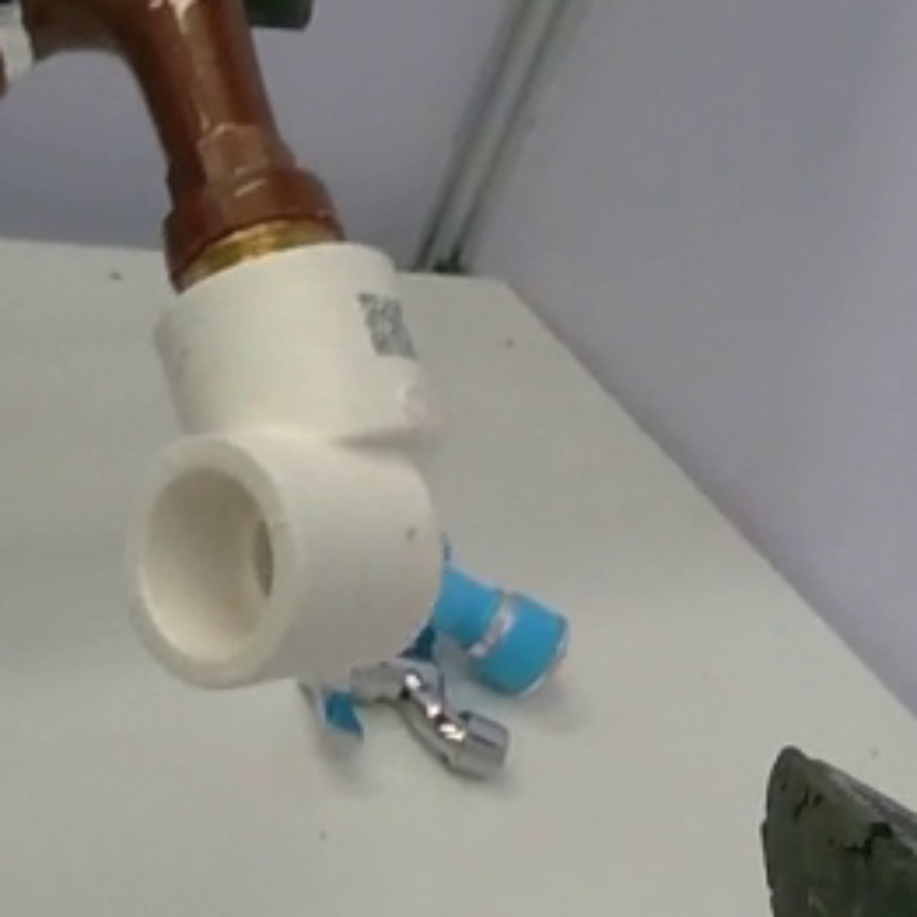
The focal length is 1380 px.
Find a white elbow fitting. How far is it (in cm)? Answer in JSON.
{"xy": [281, 530], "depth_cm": 17.5}
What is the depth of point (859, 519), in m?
0.714
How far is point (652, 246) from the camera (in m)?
0.814
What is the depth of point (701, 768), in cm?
59.0
